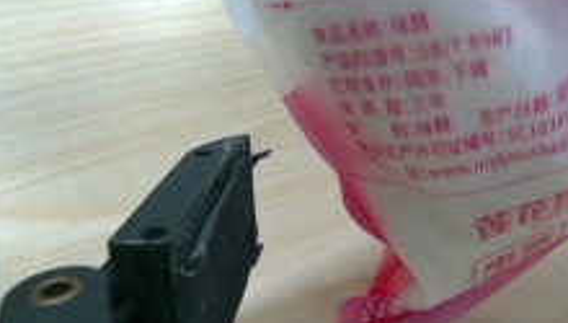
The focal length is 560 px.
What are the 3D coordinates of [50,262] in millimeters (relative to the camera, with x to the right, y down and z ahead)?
(-62, 27, 164)

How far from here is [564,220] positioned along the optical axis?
4.78 inches

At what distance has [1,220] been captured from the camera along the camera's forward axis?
17.3 cm

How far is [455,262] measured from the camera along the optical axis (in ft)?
0.44

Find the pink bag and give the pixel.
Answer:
(502, 16)

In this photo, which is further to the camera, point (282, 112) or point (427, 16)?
point (282, 112)

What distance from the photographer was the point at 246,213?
9.7 centimetres

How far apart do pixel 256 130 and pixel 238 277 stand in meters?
0.13

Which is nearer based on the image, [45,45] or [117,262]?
[117,262]

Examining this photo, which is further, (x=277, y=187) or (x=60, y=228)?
(x=277, y=187)

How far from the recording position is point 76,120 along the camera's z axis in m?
0.21

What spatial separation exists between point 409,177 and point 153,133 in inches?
4.70

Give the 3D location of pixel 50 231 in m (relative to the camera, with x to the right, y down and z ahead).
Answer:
(-0.065, 0.019, 0.172)

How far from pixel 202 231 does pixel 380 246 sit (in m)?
0.12

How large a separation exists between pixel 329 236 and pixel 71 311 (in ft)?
0.41

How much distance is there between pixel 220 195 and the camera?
0.286ft

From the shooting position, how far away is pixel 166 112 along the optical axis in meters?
0.22

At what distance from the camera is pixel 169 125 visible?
0.22m
